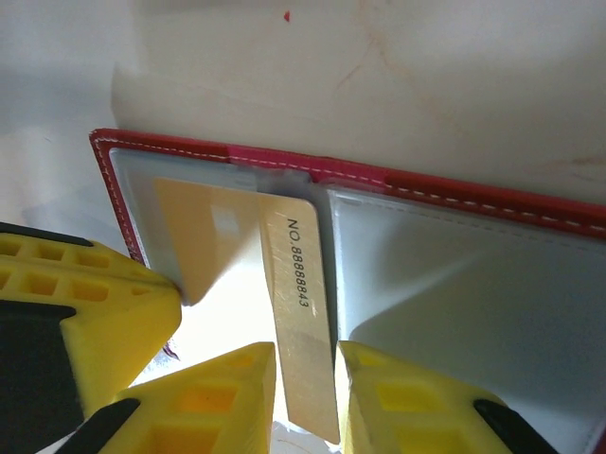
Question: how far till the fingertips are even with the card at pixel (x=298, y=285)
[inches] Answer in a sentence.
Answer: The remaining forward travel before the fingers are even with the card at pixel (x=298, y=285) is 0.4 in.

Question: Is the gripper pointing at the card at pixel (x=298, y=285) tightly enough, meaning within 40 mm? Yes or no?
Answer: Yes.

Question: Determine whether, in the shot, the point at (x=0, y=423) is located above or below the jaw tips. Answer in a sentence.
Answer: The point at (x=0, y=423) appears below the jaw tips in the shot.

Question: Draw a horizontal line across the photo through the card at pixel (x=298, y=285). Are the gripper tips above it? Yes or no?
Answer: No.

